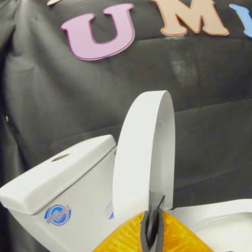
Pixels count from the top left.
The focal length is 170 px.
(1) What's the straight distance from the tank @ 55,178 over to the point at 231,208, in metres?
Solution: 0.446
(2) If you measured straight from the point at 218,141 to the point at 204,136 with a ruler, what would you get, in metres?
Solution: 0.077
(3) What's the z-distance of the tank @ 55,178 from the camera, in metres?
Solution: 0.241
